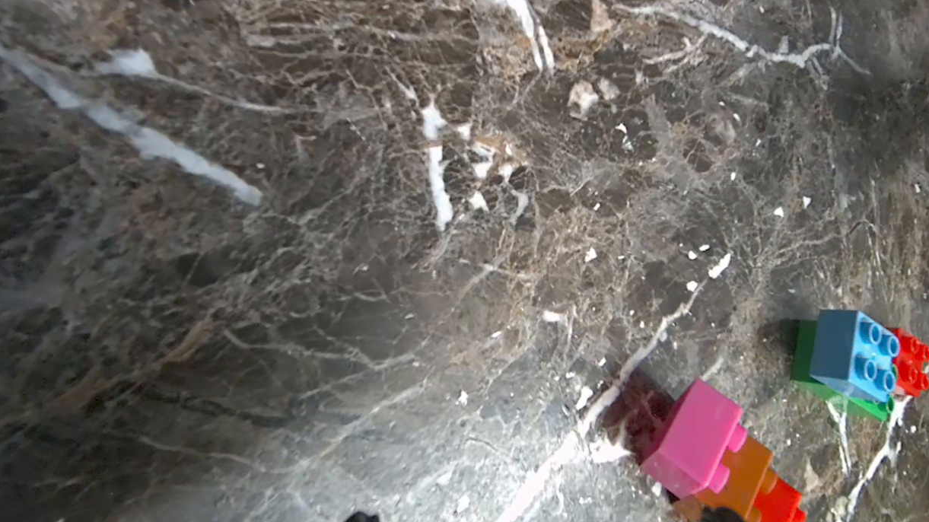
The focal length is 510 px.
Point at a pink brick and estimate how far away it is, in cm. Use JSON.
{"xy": [701, 434], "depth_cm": 18.5}
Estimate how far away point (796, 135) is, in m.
0.291
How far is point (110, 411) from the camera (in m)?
0.121
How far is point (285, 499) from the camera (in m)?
0.139
